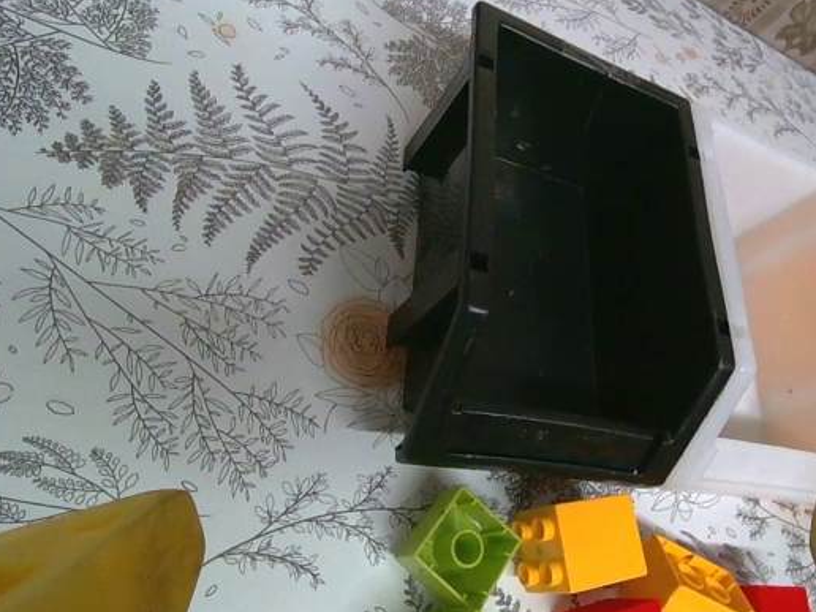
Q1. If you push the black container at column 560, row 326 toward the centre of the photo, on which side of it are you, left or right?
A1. Right

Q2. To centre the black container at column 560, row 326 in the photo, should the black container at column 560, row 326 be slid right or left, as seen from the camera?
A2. Left

